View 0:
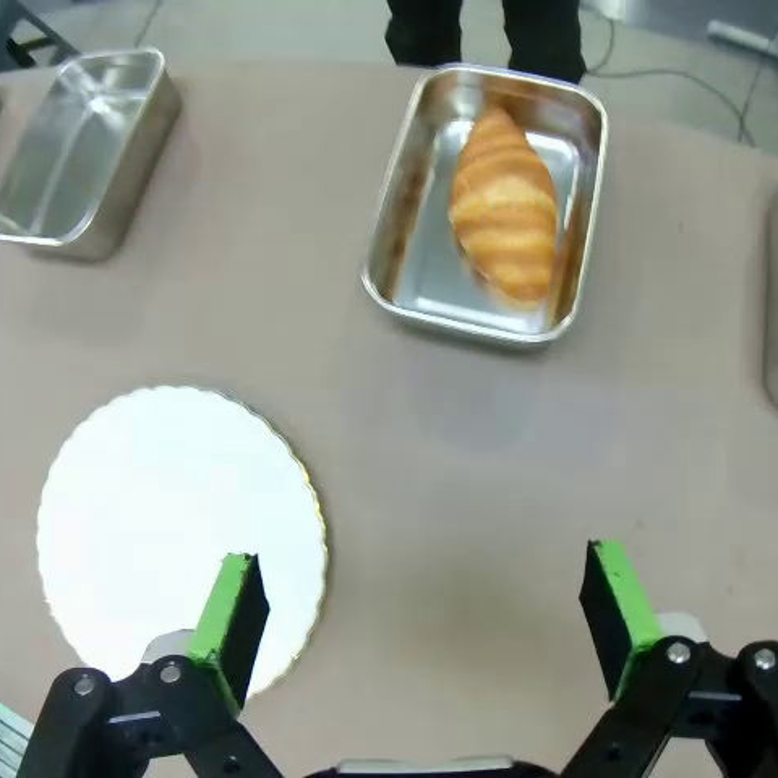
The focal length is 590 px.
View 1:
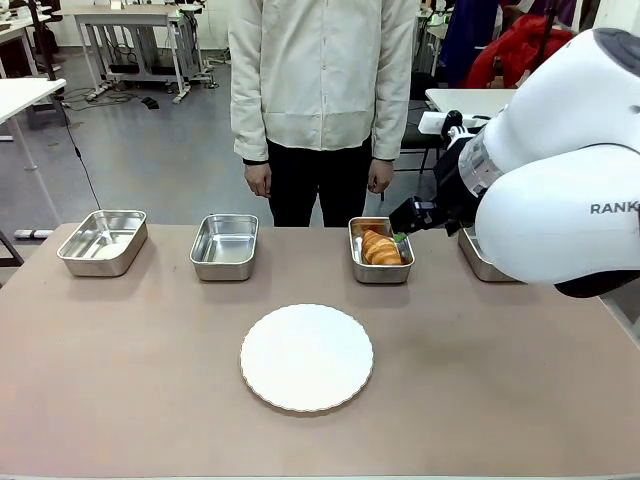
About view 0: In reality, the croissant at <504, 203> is 2.6 inches wide.
